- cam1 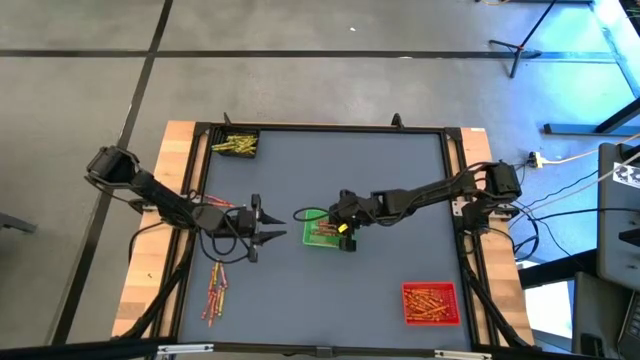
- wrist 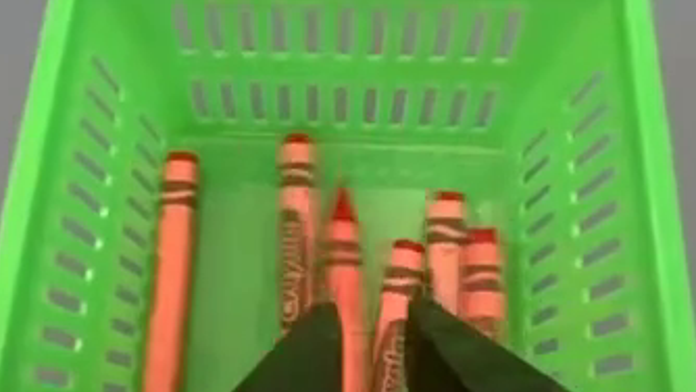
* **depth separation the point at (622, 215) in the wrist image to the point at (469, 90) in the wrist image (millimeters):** 36
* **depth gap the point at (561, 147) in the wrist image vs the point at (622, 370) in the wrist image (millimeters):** 27
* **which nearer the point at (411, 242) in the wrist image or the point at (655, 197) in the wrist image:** point at (655, 197) in the wrist image
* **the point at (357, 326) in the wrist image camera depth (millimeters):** 157
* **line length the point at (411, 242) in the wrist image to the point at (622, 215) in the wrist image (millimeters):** 50
